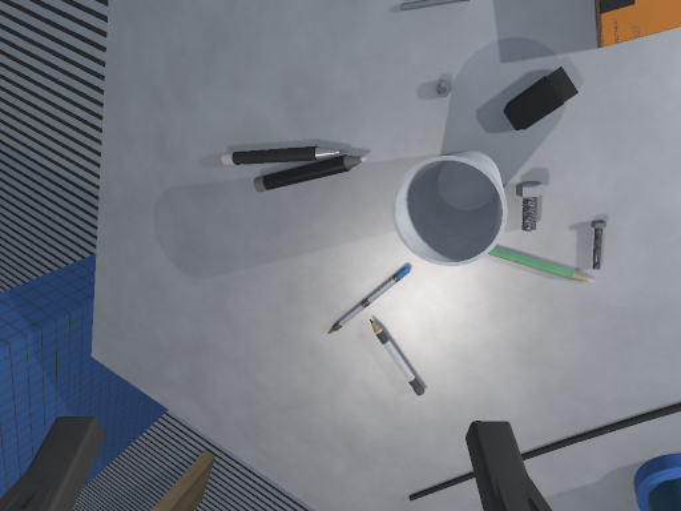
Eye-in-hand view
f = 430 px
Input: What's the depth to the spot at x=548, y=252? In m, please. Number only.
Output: 0.383
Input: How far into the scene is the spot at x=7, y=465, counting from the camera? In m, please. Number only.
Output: 1.084
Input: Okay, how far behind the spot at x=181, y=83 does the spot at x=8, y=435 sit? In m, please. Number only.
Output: 0.568
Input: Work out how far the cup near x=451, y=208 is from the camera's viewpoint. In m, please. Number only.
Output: 0.395
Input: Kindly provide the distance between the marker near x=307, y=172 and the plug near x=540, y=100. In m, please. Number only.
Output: 0.213
